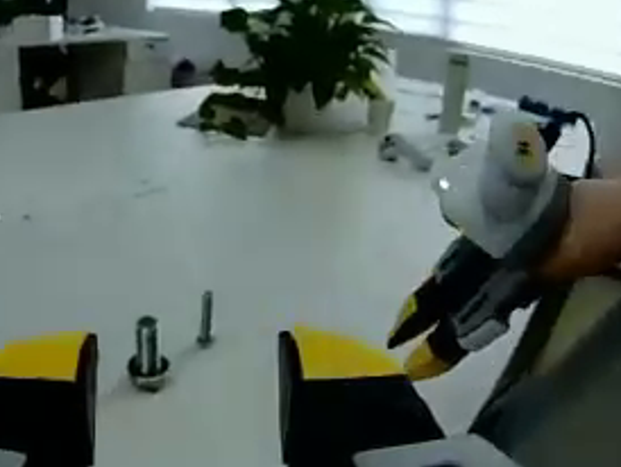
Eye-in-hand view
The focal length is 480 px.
The estimated depth of the spot at (368, 1) from the camera is 2649 millimetres.
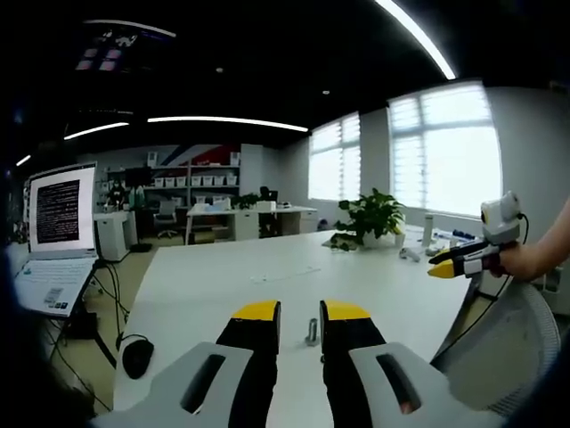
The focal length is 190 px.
The estimated depth of the spot at (347, 236) from the camera is 1049 millimetres.
